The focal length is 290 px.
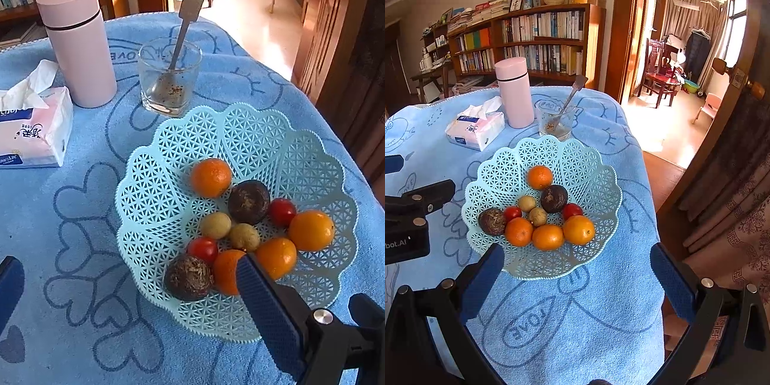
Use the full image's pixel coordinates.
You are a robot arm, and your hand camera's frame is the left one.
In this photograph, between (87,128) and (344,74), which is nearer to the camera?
(87,128)

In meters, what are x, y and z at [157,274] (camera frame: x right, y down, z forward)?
(-0.028, 0.068, 0.229)

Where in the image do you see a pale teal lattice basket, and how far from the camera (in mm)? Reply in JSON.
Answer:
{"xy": [160, 198], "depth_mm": 274}

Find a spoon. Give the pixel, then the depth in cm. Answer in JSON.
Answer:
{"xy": [169, 81], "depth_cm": 29.3}

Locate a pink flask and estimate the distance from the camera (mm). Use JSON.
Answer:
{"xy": [77, 43], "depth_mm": 257}

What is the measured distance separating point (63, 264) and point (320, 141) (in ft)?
0.90

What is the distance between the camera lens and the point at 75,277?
0.24m

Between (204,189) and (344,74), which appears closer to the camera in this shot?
(204,189)

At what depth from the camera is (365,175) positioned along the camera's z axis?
907 millimetres

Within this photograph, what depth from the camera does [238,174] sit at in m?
0.30

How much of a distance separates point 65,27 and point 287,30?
91.64 inches

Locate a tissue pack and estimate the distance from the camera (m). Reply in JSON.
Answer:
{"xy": [18, 132], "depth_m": 0.257}

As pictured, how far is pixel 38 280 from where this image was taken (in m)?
0.24

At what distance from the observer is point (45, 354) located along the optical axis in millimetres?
204

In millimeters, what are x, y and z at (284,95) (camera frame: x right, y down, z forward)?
(127, -124, 353)

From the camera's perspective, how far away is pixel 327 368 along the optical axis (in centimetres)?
5.9

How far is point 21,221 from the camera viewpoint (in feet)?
0.85

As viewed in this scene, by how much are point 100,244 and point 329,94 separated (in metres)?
0.66

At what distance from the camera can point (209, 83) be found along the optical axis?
370mm

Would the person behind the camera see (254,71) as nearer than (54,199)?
No

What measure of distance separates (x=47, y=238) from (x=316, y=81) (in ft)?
2.72
